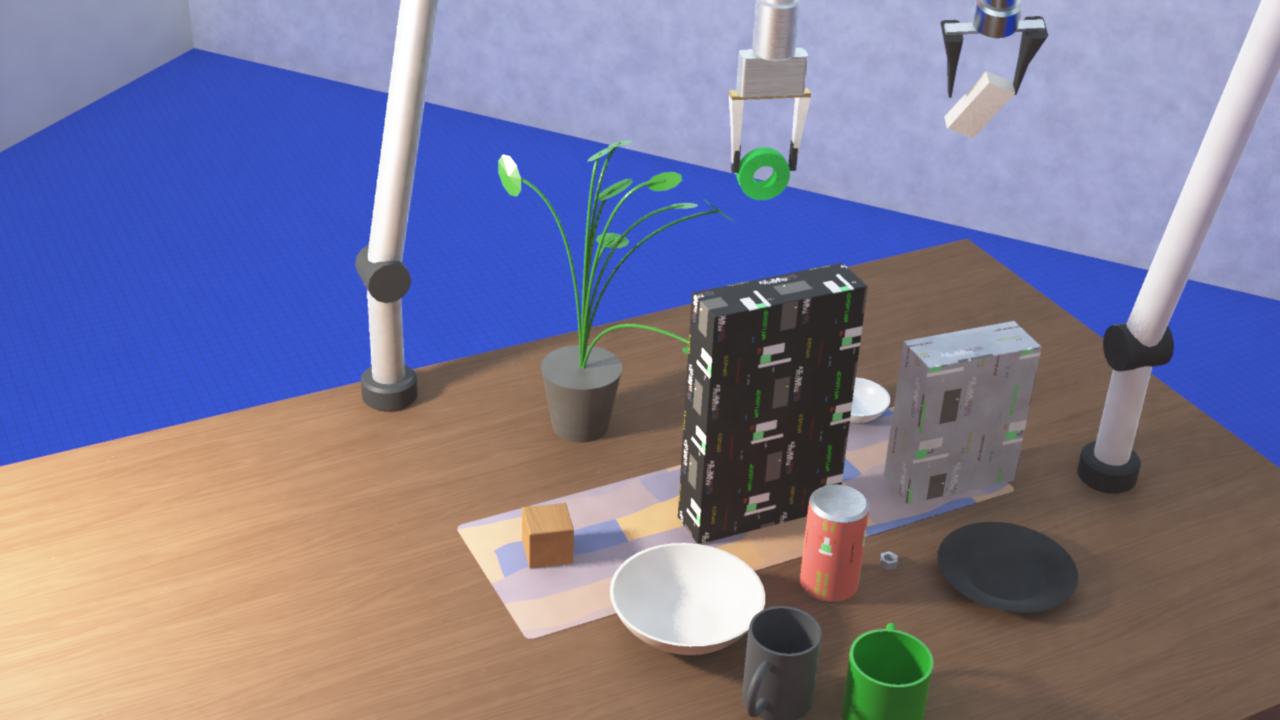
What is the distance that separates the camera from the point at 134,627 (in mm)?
1765

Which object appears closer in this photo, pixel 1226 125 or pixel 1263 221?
pixel 1226 125

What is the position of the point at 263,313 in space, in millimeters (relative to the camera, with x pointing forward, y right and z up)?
(3995, -918, 113)

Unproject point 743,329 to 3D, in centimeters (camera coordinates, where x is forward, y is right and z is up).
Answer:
(177.2, 11.2, 3.3)

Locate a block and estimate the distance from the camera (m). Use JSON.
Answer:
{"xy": [979, 104], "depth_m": 2.236}

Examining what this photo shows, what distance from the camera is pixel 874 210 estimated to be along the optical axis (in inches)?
180.06

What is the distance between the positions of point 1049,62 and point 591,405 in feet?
8.355

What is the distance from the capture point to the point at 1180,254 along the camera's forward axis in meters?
1.827

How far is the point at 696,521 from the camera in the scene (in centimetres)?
190.6

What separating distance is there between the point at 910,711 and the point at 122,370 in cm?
259.8

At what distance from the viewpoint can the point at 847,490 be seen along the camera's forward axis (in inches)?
71.51

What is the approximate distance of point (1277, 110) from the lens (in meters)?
4.003

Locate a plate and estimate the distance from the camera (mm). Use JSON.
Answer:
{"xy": [1007, 567], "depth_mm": 1899}

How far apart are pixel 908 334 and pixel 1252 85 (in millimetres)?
745

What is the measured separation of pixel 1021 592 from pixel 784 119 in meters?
2.874

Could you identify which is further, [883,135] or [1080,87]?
[883,135]

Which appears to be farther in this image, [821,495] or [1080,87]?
[1080,87]

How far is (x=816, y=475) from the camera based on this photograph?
1.938 metres

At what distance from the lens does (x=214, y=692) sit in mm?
1689
